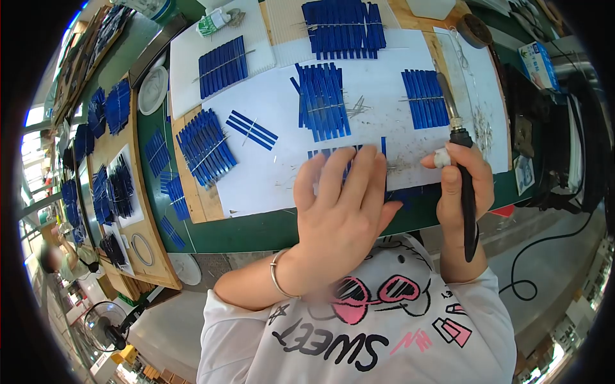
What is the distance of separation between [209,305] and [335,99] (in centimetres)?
32.2

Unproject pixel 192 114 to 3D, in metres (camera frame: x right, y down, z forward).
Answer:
(-0.171, -0.107, 0.208)

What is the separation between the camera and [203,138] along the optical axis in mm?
211

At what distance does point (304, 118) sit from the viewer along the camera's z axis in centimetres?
20.0

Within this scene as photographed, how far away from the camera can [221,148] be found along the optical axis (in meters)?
0.212

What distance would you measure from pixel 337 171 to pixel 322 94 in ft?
0.309

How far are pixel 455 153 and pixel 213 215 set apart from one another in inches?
11.21

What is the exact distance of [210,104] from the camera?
20.3 cm

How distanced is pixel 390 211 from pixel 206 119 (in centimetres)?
25.0

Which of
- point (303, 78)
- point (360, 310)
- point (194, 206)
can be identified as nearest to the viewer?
point (303, 78)

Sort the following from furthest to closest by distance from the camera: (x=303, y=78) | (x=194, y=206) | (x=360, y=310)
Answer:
(x=194, y=206), (x=360, y=310), (x=303, y=78)

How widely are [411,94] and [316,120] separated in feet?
0.371

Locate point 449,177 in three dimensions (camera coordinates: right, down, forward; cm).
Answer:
(10.9, -1.4, 14.1)

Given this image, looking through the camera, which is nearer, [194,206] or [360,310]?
[360,310]

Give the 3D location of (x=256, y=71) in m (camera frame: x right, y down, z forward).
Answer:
(-0.073, -0.142, 0.185)

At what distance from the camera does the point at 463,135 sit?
13.1 cm

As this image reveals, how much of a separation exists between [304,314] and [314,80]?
27.3 cm

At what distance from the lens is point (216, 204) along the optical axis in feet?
0.774

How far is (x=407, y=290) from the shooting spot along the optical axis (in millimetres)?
227

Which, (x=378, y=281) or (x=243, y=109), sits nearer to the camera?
(x=243, y=109)

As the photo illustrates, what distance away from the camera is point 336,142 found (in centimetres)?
20.5

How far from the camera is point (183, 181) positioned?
0.236 metres
